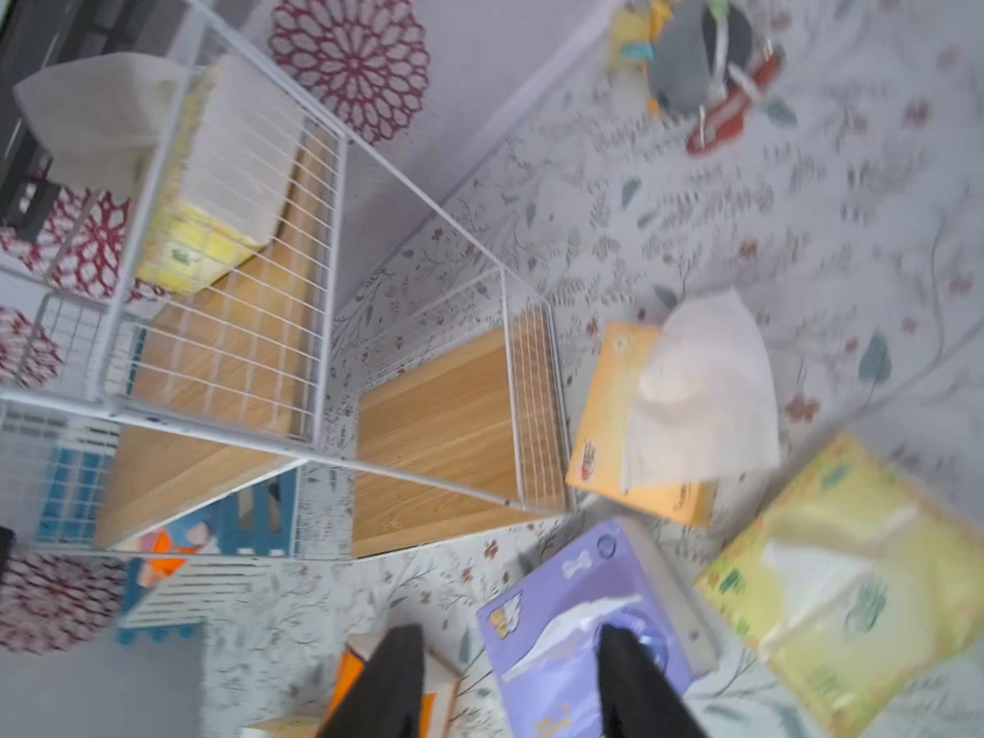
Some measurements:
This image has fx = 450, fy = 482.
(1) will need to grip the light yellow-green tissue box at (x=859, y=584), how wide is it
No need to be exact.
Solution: ~12 centimetres
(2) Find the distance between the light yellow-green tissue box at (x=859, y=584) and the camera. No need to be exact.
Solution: ~23 centimetres
